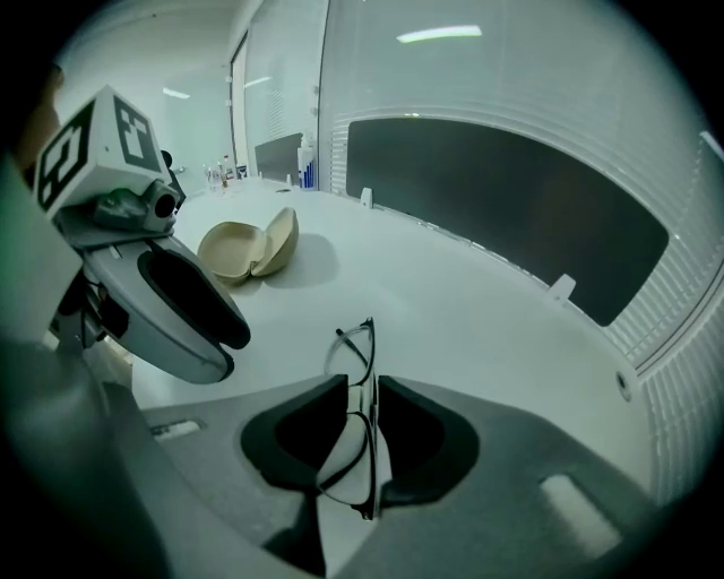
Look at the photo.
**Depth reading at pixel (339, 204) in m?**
0.512

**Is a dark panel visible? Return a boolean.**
True

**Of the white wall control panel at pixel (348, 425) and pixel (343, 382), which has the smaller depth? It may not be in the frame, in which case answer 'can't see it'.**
can't see it

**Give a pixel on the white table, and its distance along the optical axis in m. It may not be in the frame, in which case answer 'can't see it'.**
(485, 317), 0.190 m

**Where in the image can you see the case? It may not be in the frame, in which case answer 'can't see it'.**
(249, 249)

